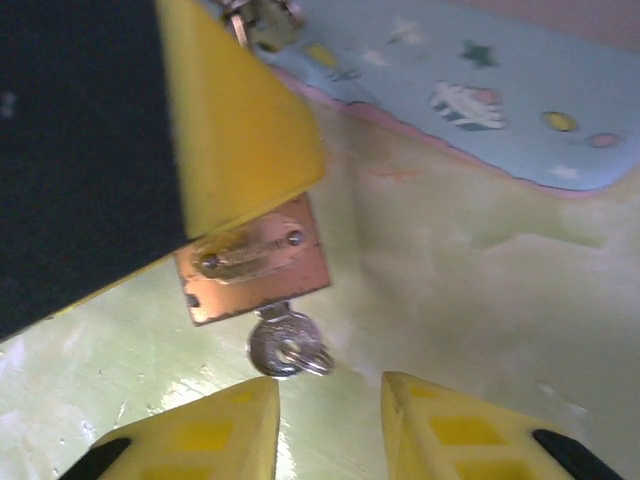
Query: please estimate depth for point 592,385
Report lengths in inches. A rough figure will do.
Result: approximately 4in
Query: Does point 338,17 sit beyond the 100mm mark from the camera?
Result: no
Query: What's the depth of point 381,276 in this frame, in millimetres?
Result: approximately 110mm
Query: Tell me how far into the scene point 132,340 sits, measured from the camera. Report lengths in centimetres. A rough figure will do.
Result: approximately 13cm
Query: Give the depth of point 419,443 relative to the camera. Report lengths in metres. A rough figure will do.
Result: approximately 0.06m
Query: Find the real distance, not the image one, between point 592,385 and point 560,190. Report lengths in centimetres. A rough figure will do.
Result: approximately 5cm
